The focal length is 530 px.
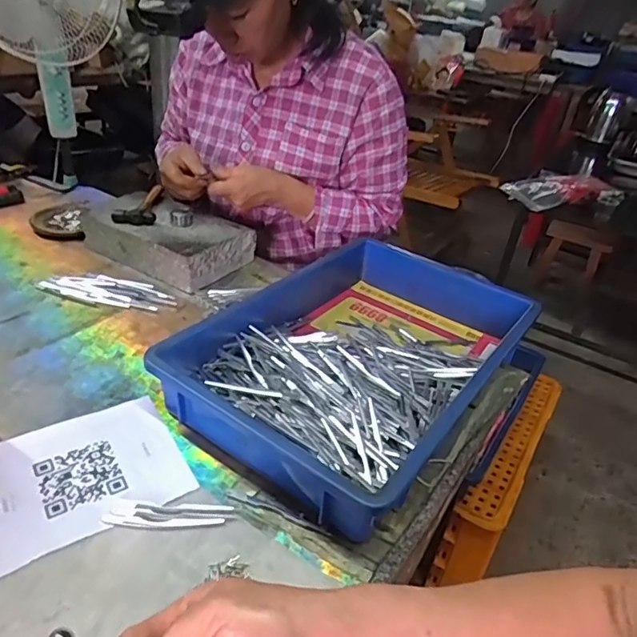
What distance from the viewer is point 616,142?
146.2 centimetres

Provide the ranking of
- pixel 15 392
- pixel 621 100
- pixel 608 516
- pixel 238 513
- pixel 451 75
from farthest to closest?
1. pixel 451 75
2. pixel 621 100
3. pixel 608 516
4. pixel 15 392
5. pixel 238 513

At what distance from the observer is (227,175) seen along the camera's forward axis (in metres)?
0.82

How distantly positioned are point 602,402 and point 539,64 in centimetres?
119.2

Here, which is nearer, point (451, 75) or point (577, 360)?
point (577, 360)

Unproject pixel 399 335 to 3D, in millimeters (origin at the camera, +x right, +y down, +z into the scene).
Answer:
(109, 23, 715)

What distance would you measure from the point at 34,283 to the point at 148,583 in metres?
0.48

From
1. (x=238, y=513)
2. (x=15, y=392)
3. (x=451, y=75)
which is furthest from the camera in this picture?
(x=451, y=75)

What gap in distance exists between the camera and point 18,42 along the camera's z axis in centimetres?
111.8

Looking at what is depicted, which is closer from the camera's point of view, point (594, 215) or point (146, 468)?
point (146, 468)

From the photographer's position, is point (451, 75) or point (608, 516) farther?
point (451, 75)

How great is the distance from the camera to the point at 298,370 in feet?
1.96

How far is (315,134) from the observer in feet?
2.71

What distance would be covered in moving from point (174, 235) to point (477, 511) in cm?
63.1

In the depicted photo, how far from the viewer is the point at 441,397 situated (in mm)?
603

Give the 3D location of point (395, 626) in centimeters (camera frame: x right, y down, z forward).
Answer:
(4.3, 17.1, 29.5)

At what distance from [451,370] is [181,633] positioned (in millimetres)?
442

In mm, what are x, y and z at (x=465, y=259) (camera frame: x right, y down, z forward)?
(616, -247, 2231)

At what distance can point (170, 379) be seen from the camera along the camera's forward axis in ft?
1.68

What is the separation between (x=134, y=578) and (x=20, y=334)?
0.37 metres

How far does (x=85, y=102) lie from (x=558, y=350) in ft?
6.46

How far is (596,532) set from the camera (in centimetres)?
107.9

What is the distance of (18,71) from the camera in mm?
1224
